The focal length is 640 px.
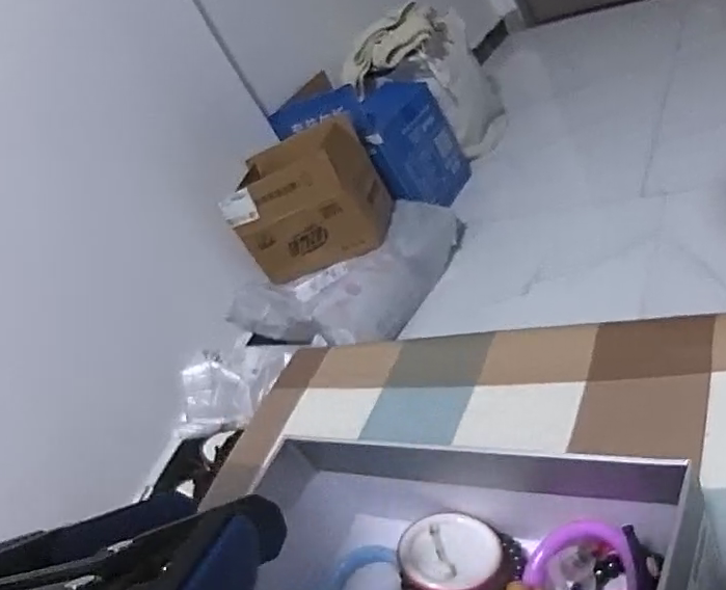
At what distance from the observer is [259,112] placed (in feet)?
4.672

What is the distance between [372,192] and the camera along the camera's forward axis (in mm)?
1241

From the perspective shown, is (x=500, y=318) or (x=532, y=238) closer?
(x=500, y=318)

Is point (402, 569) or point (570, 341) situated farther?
point (570, 341)

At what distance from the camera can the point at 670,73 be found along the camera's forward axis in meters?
1.483

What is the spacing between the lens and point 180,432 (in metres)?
1.182

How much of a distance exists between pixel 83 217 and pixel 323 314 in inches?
18.89

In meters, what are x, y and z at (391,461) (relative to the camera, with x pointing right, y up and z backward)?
(0.010, -0.067, -0.252)

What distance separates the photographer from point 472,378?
34.5cm

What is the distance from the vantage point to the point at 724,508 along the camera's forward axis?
0.670 feet

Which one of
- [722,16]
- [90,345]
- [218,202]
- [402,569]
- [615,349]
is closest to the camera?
[402,569]

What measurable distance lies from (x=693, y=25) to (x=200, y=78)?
145.9 centimetres

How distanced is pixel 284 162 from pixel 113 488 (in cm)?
71.4

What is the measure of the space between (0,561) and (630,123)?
4.902ft

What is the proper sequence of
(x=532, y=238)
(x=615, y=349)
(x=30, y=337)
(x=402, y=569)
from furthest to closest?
1. (x=532, y=238)
2. (x=30, y=337)
3. (x=615, y=349)
4. (x=402, y=569)

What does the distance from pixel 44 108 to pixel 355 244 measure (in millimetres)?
651

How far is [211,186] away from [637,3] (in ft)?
5.714

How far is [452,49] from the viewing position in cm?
151.2

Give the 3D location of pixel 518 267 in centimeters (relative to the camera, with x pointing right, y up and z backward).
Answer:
(28.7, 5.2, -116.1)

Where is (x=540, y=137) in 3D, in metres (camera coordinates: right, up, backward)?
(0.435, 0.402, -1.538)

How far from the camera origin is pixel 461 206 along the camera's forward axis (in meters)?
1.456

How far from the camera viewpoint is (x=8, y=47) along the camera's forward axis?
0.959 metres
